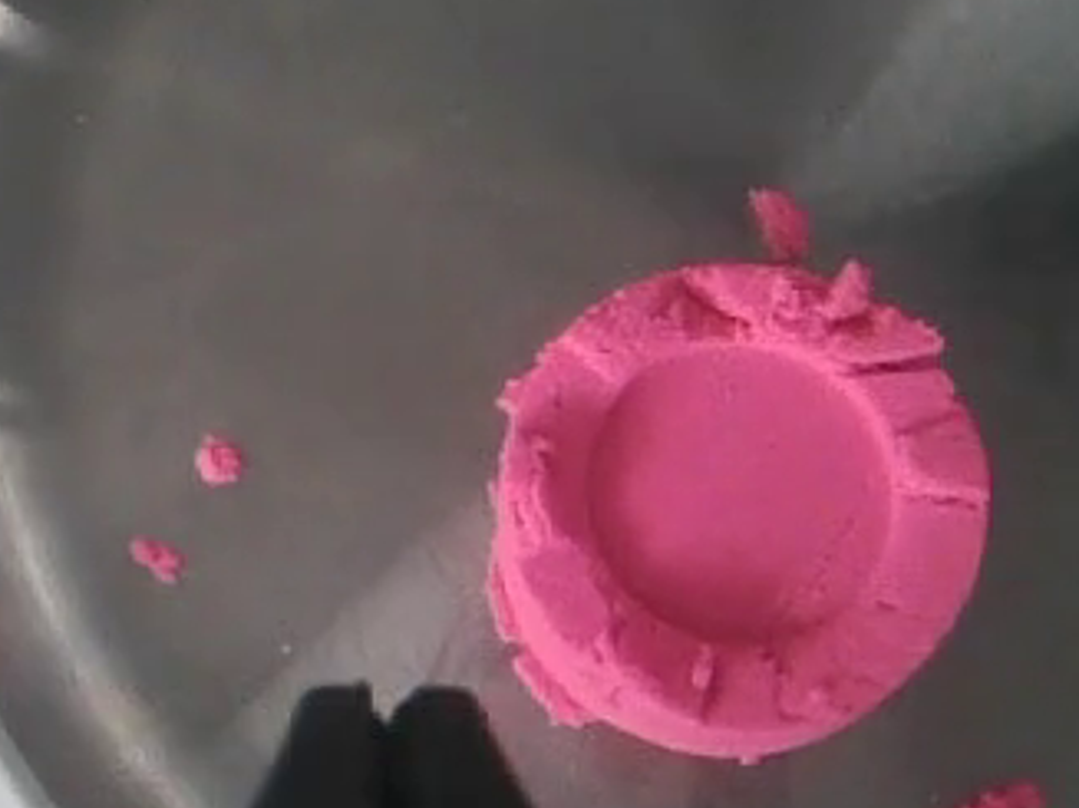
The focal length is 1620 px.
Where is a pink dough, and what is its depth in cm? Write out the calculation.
Location: (744, 466)
Edges: (496, 512), (988, 512)
Span in the image = 988 − 496 = 492 px
Real span ≈ 6.1 cm
Distance = focal length × real span ÷ span in the image = 1620 × 6.1 ÷ 492 = 20.1 cm
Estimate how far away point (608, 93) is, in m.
0.256
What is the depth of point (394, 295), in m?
0.251
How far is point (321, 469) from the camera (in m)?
0.245
